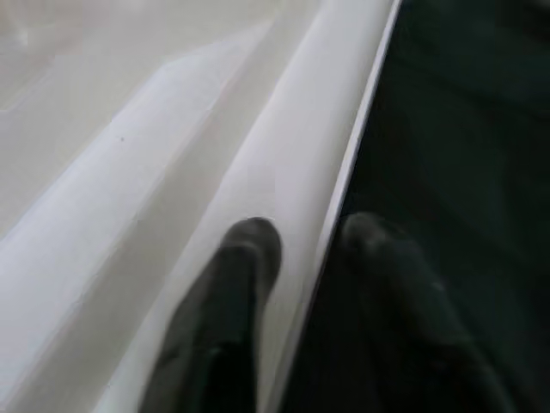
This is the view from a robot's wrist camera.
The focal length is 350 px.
[request] closer one? pixel <398, 253> / pixel <216, 172>
[reply] pixel <398, 253>
[request] which one closer to camera, pixel <291, 216> or pixel <244, 169>?
[reply] pixel <291, 216>
[request] Compared with pixel <195, 203>, is pixel <117, 106> farther from the camera? Return a boolean.
[reply] true
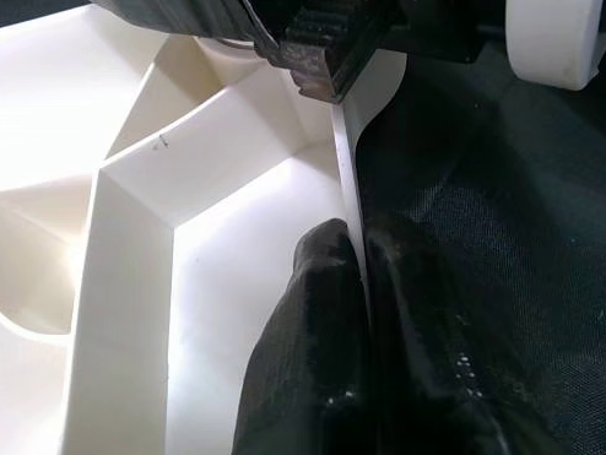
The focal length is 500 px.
[request] closer one? pixel <467, 158> / pixel <322, 346>
[reply] pixel <322, 346>
[request] which one closer to camera, pixel <519, 264> or pixel <68, 427>?
[reply] pixel <68, 427>
[request] Compared with pixel <120, 282>, is pixel <454, 226> farther from the camera? Return a boolean.
[reply] true
